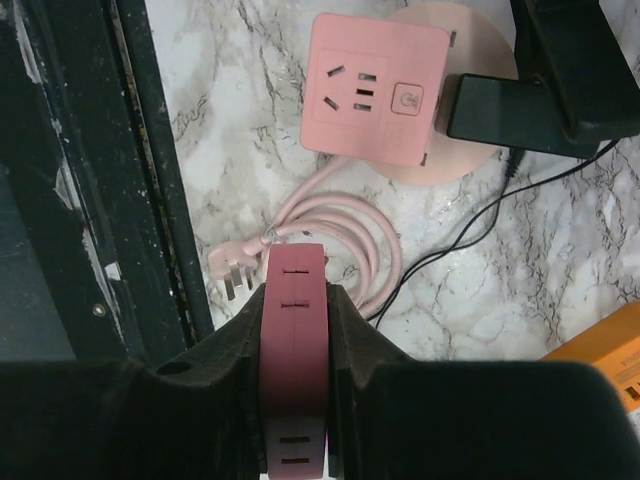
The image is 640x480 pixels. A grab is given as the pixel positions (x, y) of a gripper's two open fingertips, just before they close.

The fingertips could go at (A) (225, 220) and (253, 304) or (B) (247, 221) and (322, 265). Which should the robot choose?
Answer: A

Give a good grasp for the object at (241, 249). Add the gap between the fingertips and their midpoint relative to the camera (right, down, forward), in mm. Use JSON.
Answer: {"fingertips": [[211, 241], [269, 275]], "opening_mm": 53, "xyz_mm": [-64, 12, 302]}

